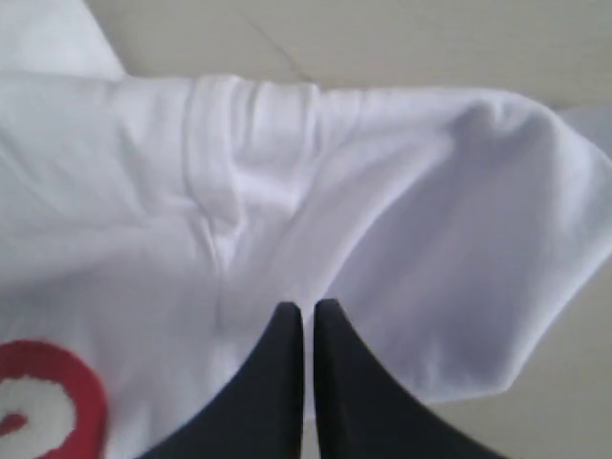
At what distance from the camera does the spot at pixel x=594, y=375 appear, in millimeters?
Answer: 127 millimeters
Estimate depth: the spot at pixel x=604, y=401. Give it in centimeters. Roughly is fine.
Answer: 13 centimeters
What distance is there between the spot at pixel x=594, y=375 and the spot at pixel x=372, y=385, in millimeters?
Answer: 83 millimeters
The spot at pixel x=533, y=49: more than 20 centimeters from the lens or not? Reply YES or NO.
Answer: NO
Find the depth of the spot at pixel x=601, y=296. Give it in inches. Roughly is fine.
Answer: 5 inches
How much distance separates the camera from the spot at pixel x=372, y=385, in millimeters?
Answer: 79 millimeters
